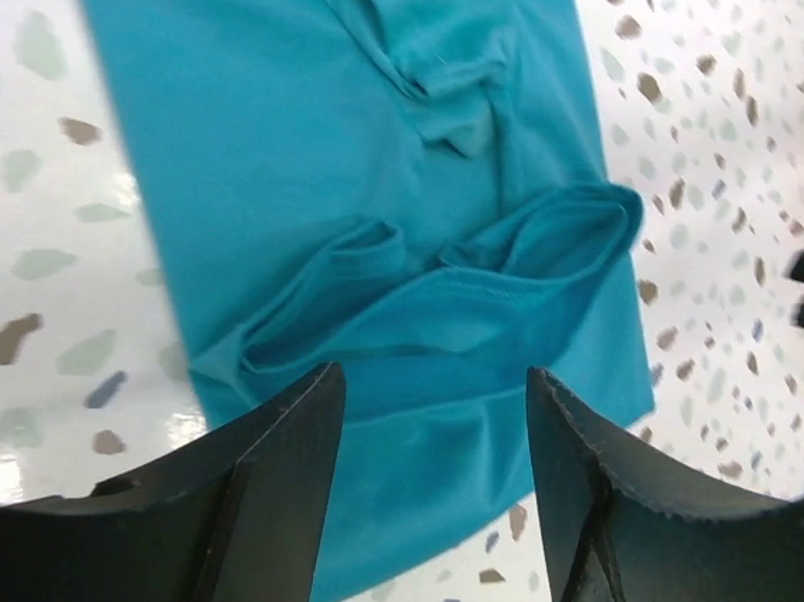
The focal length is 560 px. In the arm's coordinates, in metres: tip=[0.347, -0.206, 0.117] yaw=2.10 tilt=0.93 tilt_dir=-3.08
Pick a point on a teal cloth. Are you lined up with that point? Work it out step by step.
Teal cloth: at (359, 120)
Where the gripper would land if it went straight down: (340, 342)
Offset right in the picture: about 0.020 m
Offset up in the picture: about 0.092 m
Picture right, in the arm's axes = (cos(yaw), sin(yaw)) = (cos(2.10), sin(2.10)) = (-0.505, 0.863)
Picture up, in the arm's axes = (-sin(yaw), cos(yaw)) = (-0.863, -0.505)
Move = offset right * picture right + offset up * picture up = 0.020 * (-0.505, 0.863) + 0.092 * (-0.863, -0.505) = (-0.089, -0.029) m
New position = tip + move = (0.347, -0.206) + (-0.089, -0.029) = (0.258, -0.235) m
Length of the move = sqrt((-0.089)^2 + (-0.029)^2) = 0.094 m
Lined up (within 0.02 m)? 0.094 >= 0.02, so no
